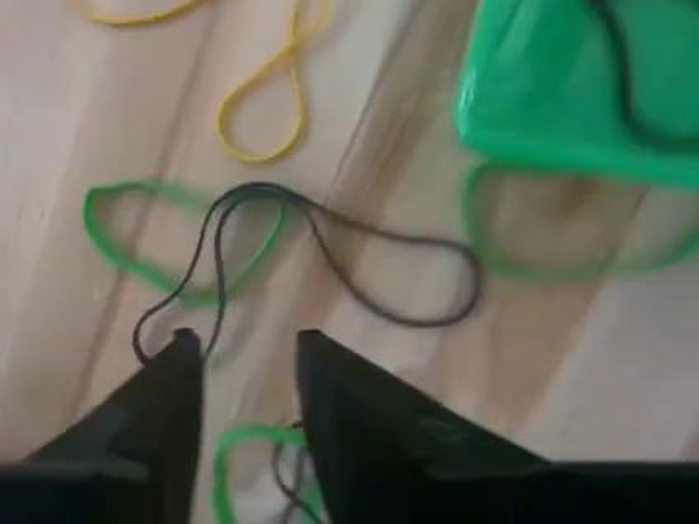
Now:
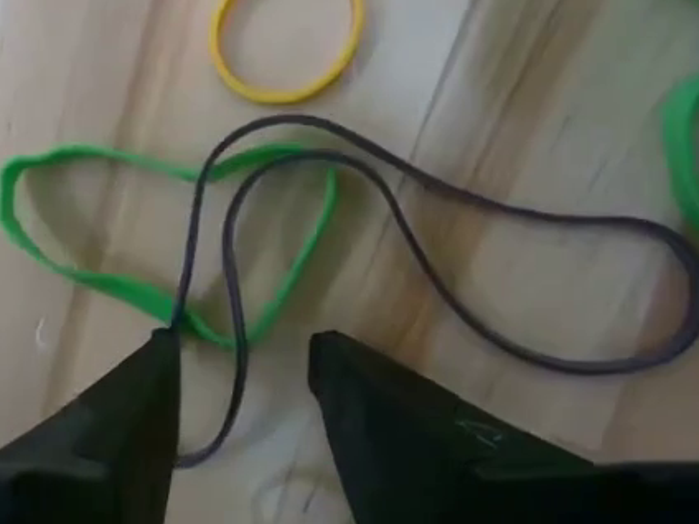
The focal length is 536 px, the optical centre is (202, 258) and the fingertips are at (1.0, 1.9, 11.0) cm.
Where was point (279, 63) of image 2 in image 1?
[254, 138]
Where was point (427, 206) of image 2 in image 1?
[334, 230]
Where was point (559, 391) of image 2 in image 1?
[406, 336]
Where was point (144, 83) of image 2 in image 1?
[175, 139]
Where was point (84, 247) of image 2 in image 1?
[128, 243]
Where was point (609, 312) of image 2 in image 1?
[433, 291]
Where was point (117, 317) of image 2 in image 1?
[145, 287]
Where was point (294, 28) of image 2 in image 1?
[264, 120]
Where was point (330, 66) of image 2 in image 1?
[283, 143]
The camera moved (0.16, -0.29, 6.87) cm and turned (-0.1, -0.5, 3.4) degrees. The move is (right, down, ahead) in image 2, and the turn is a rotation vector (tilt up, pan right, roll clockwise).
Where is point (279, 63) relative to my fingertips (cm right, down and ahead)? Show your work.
Same point in image 1: (254, 138)
Lens distortion: small
Without the rotation = (254, 138) rotated by (0.1, 0.5, -3.4) degrees = (251, 134)
Shift in y = 134 - 63 = 71 px
Pixels from centre = 134 - 258 = -124 px
Depth = (focal length * move down - pixels from centre * move ahead) / shift = (536 * (-0.29) - (-124) * 6.87) / 71 = (-155.44 - (-851.88)) / 71 = 696.44 / 71 = 9.8 cm
Right of the camera = (x - centre x) * depth / focal length = (279 - 202) * 9.8 / 536 = 1.4 cm
Down from the camera = (y - centre y) * depth / focal length = (63 - 258) * 9.8 / 536 = -3.6 cm
Offset = (right, down, depth) - fingertips = (1.4, -3.6, 9.8) - (1.0, 1.9, 11.0) = (0.4, -5.5, -1.2) cm
Would closing now pinch that exact spot? no
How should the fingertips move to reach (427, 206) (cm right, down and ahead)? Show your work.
Same point in image 1: (334, 230)
Lens distortion: small
Without the rotation = (334, 230) rotated by (0.1, 0.5, -3.4) degrees = (337, 221)
Shift in x = 337 - 427 = -90 px
Pixels from centre = 337 - 202 = 135 px
Depth = (focal length * move right - pixels from centre * move ahead) / shift = (536 * 0.16 - 135 * 6.87) / (-90) = (85.76 - 927.45) / (-90) = -841.69 / (-90) = 9.4 cm
Right of the camera = (x - centre x) * depth / focal length = (427 - 202) * 9.4 / 536 = 3.9 cm
Down from the camera = (y - centre y) * depth / focal length = (206 - 258) * 9.4 / 536 = -0.9 cm
Offset = (right, down, depth) - fingertips = (3.9, -0.9, 9.4) - (1.0, 1.9, 11.0) = (2.9, -2.8, -1.6) cm
Would closing now pinch that exact spot? no
